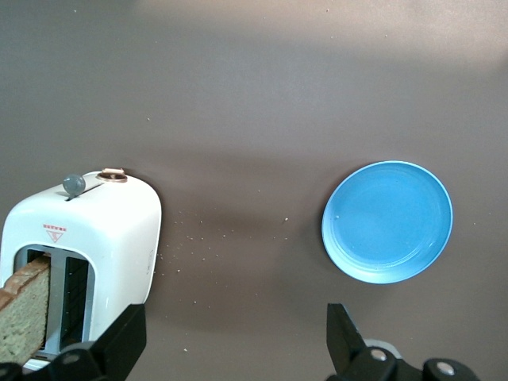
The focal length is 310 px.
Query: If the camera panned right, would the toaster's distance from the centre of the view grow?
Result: Yes
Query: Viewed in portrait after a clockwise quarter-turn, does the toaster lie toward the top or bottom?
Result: Top
